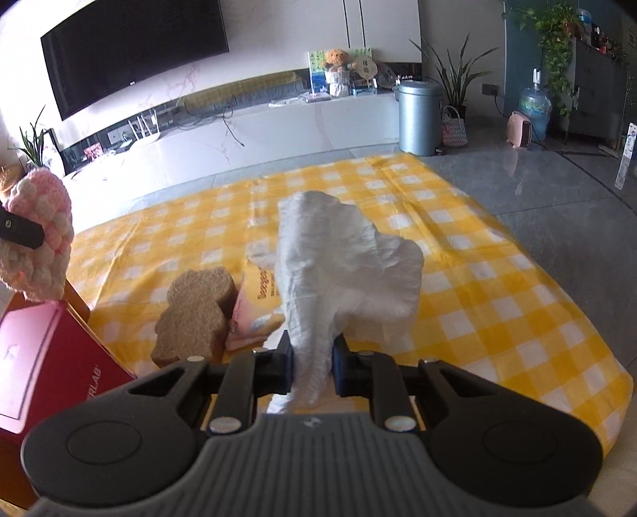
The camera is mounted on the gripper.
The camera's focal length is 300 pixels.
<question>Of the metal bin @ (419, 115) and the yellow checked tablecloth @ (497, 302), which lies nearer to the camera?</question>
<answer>the yellow checked tablecloth</answer>
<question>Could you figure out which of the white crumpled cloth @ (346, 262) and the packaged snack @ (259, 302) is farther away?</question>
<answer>the packaged snack</answer>
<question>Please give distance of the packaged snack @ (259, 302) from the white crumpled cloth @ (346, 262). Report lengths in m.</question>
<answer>0.15 meters</answer>
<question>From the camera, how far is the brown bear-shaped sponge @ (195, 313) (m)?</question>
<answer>0.26 meters</answer>
